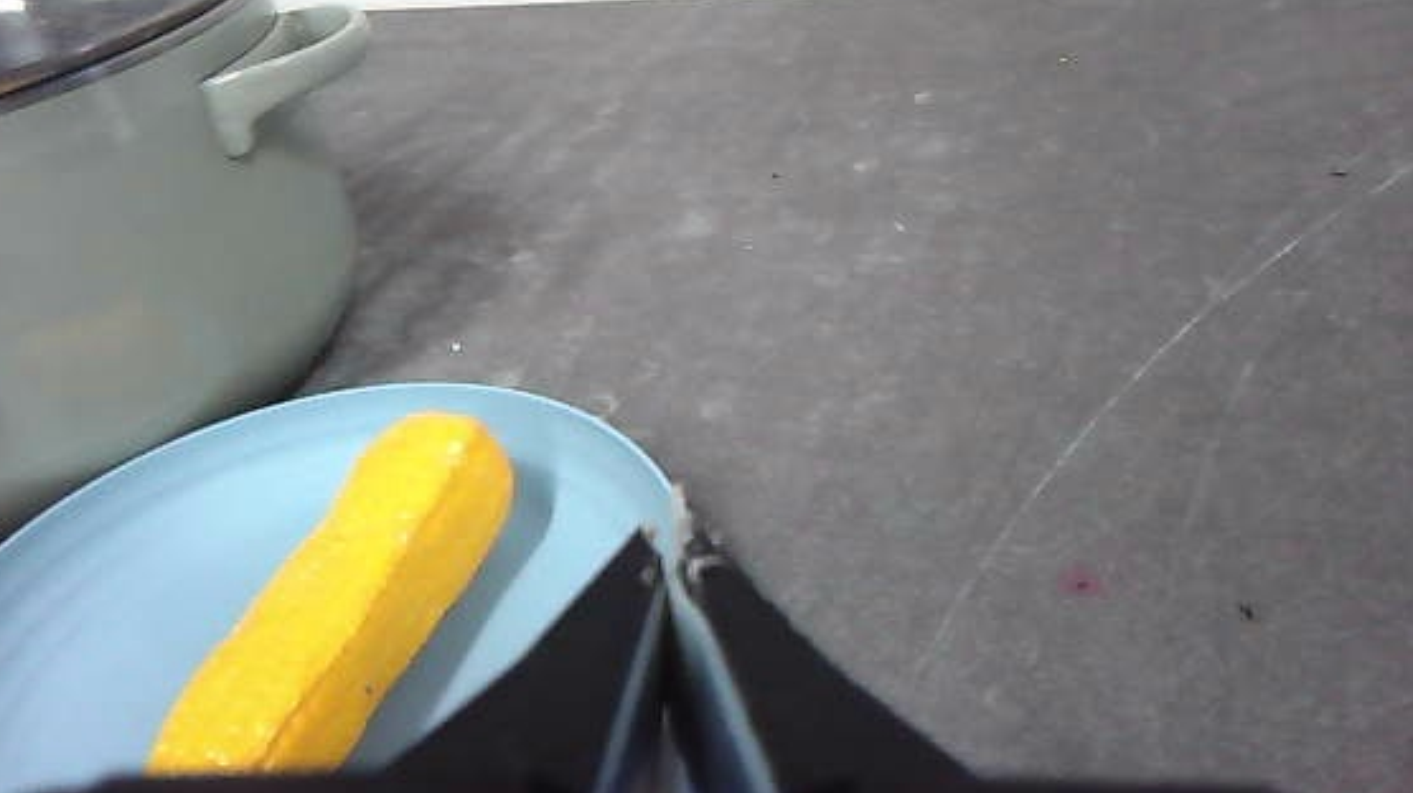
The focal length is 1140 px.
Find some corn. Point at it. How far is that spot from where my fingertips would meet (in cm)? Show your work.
Where the fingertips would meet: pixel (669, 552), depth ≈ 13.4 cm
Corn: pixel (349, 603), depth ≈ 26.4 cm
Forward = object depth - fingertip depth = 26.4 - 13.4 = 13.0 cm
Right of the fingertips ≈ -7.4 cm
Down from the fingertips ≈ 3.7 cm
Distance = √(forward² + right² + down²) = √(13.0² + (-7.4)² + 3.7²) = 15.4 cm
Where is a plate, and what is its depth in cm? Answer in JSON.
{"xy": [44, 644], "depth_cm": 30.4}
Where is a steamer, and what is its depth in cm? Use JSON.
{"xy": [69, 260], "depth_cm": 31.6}
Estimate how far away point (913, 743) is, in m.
0.085
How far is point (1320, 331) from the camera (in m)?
0.366
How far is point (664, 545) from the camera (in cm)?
12.3
